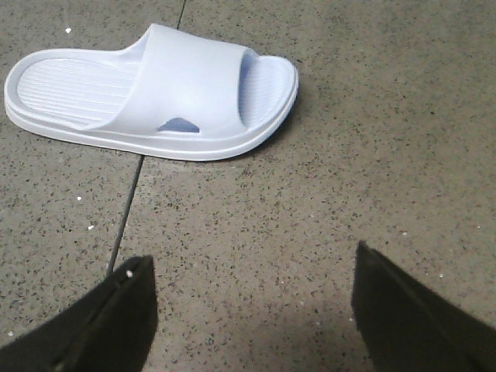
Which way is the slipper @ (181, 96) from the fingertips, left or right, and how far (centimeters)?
Left by 5.1 centimeters

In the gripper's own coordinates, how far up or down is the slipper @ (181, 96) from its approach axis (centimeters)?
Up by 2.8 centimeters

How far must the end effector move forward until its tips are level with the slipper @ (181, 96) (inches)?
About 7.2 inches

